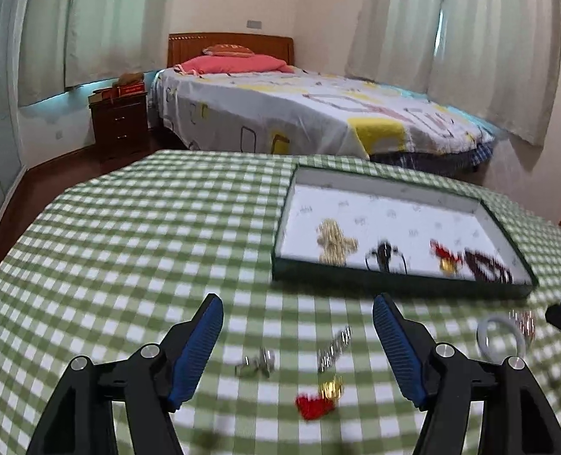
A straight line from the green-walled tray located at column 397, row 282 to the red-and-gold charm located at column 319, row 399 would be 12.7cm long.
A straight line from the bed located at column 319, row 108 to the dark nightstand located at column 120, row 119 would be 171.1cm long.
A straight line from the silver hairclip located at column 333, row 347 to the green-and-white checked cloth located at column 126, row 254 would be 23.3cm long.
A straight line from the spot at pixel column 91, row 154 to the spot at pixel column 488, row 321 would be 258.2cm long.
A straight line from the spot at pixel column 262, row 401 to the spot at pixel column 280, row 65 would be 234.6cm long.
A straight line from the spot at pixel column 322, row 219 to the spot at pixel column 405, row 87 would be 180.9cm long.
